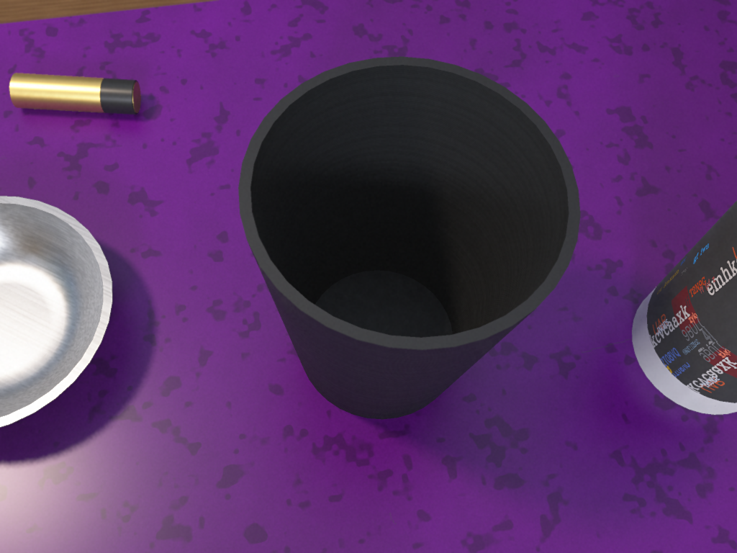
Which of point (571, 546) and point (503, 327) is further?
point (571, 546)

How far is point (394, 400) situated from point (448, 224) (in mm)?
64

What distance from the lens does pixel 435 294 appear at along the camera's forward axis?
0.962ft

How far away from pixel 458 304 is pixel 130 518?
0.135m

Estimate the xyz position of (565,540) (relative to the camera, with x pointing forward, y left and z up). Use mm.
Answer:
(261, -67, -90)

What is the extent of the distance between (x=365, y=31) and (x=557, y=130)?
0.328 ft

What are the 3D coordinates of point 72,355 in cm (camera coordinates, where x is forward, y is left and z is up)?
(26.9, 10.4, -2.8)

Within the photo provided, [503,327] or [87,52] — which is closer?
[503,327]

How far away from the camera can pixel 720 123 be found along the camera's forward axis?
0.346 meters

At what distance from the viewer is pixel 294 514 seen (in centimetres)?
25.9

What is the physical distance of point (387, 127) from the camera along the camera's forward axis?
23.3 cm

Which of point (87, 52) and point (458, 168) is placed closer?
point (458, 168)

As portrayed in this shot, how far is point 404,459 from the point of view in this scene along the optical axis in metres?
0.270

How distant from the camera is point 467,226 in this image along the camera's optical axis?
255mm

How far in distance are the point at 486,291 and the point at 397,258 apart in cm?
4.7

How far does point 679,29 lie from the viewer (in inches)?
14.57

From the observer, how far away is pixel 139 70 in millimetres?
338
